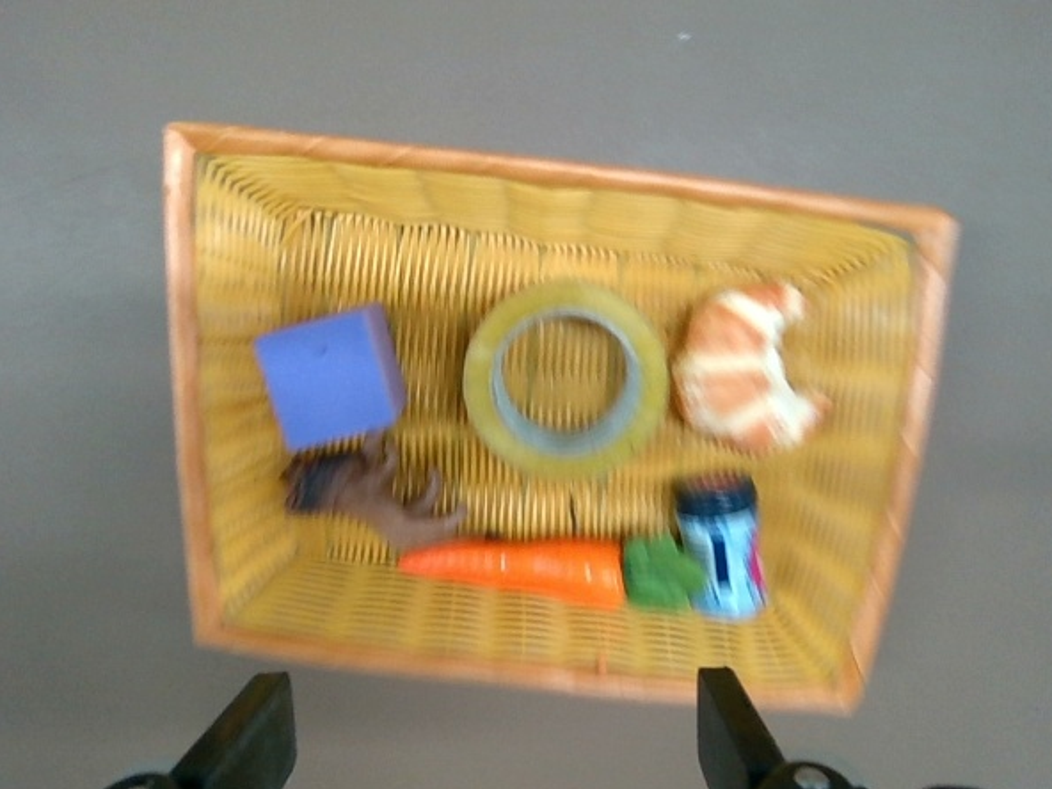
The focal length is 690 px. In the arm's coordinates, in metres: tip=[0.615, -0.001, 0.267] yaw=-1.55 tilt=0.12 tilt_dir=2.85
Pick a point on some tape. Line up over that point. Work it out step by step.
Tape: pixel (544, 452)
Going straight down, the gripper lands at: (534, 438)
Offset right in the image ≈ 0.006 m
Offset up in the image ≈ -0.006 m
Image right, in the arm's axes = (cos(yaw), sin(yaw)) = (cos(-1.55), sin(-1.55)) = (0.021, -1.000)
Image up, in the arm's axes = (-sin(yaw), cos(yaw)) = (1.000, 0.021)
Move = offset right * image right + offset up * image up = 0.006 * (0.021, -1.000) + (-0.006) * (1.000, 0.021) = (-0.006, -0.006) m
Goal = tip + move = (0.615, -0.001) + (-0.006, -0.006) = (0.609, -0.007) m
Distance to move = sqrt((-0.006)^2 + (-0.006)^2) = 0.008 m
Already lined up (within 0.02 m)? 0.008 < 0.02, so yes
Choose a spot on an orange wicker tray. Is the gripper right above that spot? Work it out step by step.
Orange wicker tray: pixel (292, 226)
Going straight down, the gripper lands at: (534, 438)
Offset right in the image ≈ -0.139 m
Offset up in the image ≈ 0.121 m
Image right, in the arm's axes = (cos(yaw), sin(yaw)) = (cos(-1.55), sin(-1.55)) = (0.021, -1.000)
Image up, in the arm's axes = (-sin(yaw), cos(yaw)) = (1.000, 0.021)
Move = offset right * image right + offset up * image up = -0.139 * (0.021, -1.000) + 0.121 * (1.000, 0.021) = (0.118, 0.142) m
Goal = tip + move = (0.615, -0.001) + (0.118, 0.142) = (0.733, 0.141) m
Distance to move = sqrt(0.118^2 + 0.142^2) = 0.185 m
Lined up (within 0.02 m)? 0.185 >= 0.02, so no
